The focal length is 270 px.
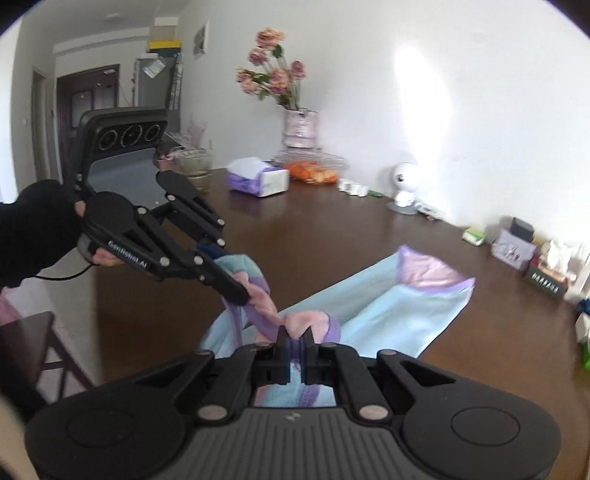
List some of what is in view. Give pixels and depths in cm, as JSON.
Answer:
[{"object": "flower vase", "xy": [299, 127], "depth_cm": 92.5}]

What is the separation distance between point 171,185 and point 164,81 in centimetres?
312.9

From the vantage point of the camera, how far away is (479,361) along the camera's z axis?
25.7 cm

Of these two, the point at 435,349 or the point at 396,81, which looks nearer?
the point at 435,349

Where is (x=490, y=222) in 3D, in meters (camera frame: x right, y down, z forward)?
(0.514, -0.119, 0.581)

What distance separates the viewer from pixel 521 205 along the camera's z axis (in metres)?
0.499

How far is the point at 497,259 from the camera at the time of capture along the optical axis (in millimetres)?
500

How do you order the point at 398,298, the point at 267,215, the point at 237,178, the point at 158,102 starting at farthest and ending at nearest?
1. the point at 158,102
2. the point at 237,178
3. the point at 267,215
4. the point at 398,298

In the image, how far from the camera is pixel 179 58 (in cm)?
214.7

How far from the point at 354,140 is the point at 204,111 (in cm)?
163.8

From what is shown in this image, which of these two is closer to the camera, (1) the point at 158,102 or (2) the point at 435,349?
(2) the point at 435,349

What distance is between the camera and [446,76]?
53.5cm

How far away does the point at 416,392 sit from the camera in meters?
0.060

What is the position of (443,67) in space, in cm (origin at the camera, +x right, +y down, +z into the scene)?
(41.6, -55.8, 53.0)

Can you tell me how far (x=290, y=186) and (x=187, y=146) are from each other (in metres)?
1.872

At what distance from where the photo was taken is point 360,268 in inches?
16.53

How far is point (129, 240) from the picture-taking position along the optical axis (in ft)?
0.518

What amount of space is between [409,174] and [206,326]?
617 millimetres
